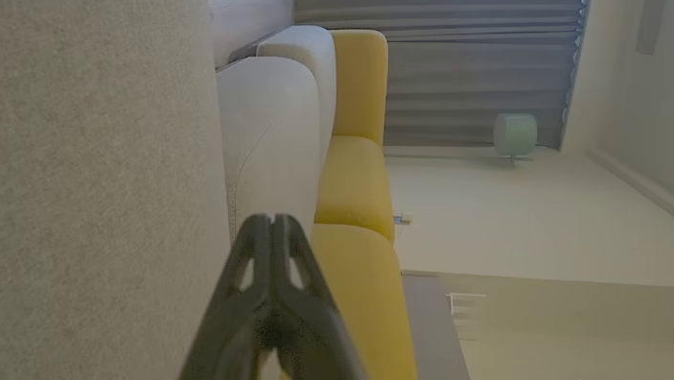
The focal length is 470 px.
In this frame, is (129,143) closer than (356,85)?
Yes

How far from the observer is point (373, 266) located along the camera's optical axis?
1562 mm

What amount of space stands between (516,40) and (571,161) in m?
0.972

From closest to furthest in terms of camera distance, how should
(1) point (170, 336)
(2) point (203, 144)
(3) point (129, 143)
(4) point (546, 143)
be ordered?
(3) point (129, 143)
(1) point (170, 336)
(2) point (203, 144)
(4) point (546, 143)

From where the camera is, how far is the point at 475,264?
218.7 cm

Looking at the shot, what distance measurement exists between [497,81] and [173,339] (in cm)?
380.5

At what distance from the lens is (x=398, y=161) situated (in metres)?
3.529

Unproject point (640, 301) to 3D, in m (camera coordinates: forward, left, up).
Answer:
(2.103, -1.250, -0.464)

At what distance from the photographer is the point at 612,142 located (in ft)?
11.689

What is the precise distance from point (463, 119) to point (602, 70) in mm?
968

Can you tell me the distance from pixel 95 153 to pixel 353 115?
2.757 m

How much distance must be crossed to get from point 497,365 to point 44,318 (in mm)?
2068

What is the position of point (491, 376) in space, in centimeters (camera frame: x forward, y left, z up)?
(190.4, -59.2, -72.4)

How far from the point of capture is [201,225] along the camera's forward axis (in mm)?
312

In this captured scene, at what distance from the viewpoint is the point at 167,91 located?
0.246 m

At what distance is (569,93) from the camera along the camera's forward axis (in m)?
3.697

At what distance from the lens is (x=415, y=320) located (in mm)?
1797

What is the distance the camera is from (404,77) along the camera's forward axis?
374.0 cm

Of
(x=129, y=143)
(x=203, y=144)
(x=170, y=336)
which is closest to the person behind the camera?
(x=129, y=143)

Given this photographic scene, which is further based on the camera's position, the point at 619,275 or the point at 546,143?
the point at 546,143

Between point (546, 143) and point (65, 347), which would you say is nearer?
point (65, 347)

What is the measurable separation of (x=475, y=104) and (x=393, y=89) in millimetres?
627

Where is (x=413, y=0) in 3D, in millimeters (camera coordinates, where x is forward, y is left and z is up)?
(3552, -554, 1395)
